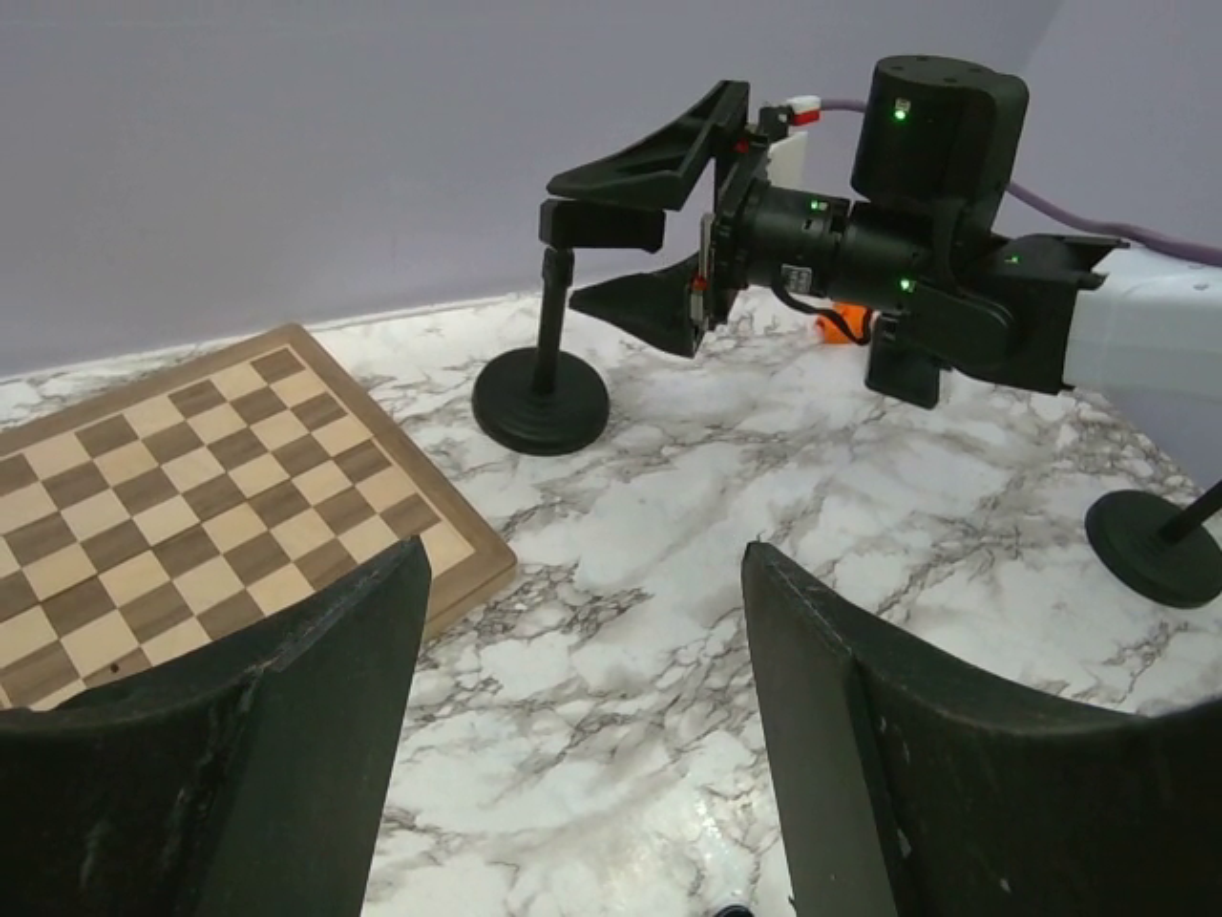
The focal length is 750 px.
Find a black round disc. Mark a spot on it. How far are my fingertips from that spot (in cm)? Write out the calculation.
Where the fingertips would meet: pixel (584, 562), depth ≈ 14.9 cm
Black round disc: pixel (527, 421), depth ≈ 58.5 cm
Ahead = object depth - fingertip depth = 58.5 - 14.9 = 43.6 cm
Right of the fingertips ≈ -6.2 cm
Down from the fingertips ≈ -5.5 cm
Distance = √(ahead² + right² + down²) = √(43.6² + (-6.2)² + (-5.5)²) = 44.4 cm
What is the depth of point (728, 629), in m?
0.517
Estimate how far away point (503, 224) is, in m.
0.653
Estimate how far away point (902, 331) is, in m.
0.380
